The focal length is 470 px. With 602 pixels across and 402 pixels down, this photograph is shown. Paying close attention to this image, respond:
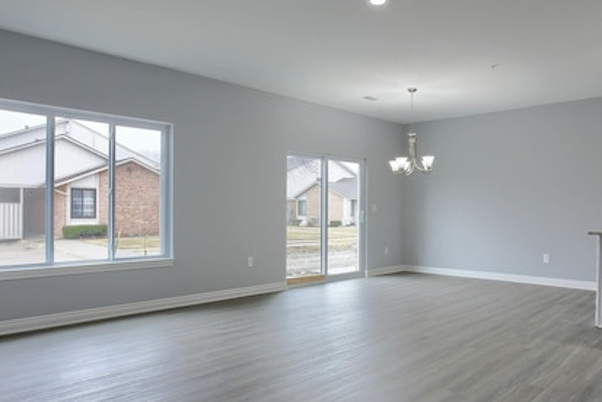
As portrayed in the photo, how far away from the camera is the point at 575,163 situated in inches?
265

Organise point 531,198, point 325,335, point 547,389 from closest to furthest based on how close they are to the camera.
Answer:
point 547,389, point 325,335, point 531,198

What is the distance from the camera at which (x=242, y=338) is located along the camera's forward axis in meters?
4.32

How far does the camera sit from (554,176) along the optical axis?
6.96m

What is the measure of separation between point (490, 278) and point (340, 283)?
2.54 metres

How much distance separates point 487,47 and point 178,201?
3.89 metres

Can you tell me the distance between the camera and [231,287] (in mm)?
6374

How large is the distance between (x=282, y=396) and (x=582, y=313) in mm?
3908

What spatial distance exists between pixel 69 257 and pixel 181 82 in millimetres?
2387

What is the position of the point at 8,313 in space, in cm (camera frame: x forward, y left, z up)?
(471, 274, -107)

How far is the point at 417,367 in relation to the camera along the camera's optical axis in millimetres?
3413

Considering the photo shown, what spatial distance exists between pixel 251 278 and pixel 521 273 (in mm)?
4276

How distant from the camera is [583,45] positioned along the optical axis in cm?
452

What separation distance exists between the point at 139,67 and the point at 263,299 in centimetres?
317

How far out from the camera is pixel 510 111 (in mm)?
7489

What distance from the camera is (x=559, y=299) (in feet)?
19.3

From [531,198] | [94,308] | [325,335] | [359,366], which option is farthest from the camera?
[531,198]

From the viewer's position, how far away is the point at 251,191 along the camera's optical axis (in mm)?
6612

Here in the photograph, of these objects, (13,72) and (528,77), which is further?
(528,77)

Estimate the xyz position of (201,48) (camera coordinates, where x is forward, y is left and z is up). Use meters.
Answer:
(5.06, 1.01, 1.58)

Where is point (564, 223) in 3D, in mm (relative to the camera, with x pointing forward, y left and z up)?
(6820, -4020, -343)

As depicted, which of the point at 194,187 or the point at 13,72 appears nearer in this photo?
the point at 13,72
